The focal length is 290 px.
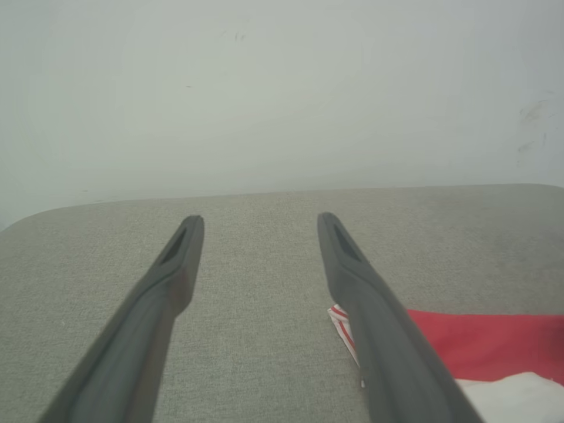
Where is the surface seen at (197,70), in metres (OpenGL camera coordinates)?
(-0.168, 0.282, -0.559)

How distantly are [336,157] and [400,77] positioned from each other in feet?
0.715

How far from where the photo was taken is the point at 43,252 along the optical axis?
1.211 feet

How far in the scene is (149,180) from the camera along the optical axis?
67.2 centimetres

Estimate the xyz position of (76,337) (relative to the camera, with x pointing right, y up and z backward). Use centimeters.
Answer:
(-19.2, -11.8, -26.2)

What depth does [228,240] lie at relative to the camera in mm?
390

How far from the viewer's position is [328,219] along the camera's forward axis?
0.101 metres

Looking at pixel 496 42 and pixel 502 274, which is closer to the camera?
pixel 502 274

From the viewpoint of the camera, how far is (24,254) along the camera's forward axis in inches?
14.47

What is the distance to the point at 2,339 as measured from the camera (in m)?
0.258

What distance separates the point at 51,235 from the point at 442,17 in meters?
0.807

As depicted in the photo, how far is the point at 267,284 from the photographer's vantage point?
32.3cm

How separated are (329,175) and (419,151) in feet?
0.761

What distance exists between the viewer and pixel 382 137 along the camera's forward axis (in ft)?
2.264

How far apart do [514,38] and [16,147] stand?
3.672 feet

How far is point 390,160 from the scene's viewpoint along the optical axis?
0.727 meters

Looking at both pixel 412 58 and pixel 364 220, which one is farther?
pixel 412 58

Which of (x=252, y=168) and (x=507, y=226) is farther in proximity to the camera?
(x=252, y=168)

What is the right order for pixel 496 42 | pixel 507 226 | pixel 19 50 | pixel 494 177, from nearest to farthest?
pixel 507 226
pixel 19 50
pixel 496 42
pixel 494 177

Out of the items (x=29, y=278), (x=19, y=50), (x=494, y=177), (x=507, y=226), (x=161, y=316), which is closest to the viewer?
(x=161, y=316)

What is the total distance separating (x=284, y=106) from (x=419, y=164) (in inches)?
15.15

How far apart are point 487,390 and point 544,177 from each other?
0.886 m

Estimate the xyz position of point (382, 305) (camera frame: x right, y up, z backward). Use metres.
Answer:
(0.024, -0.022, -0.069)
